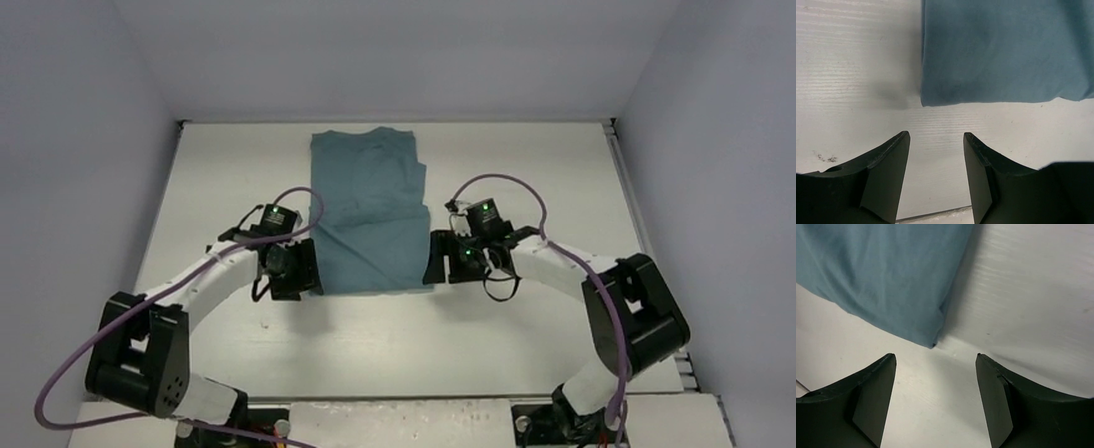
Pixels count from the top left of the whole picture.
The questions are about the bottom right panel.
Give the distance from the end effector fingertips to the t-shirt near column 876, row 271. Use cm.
10.0 cm.
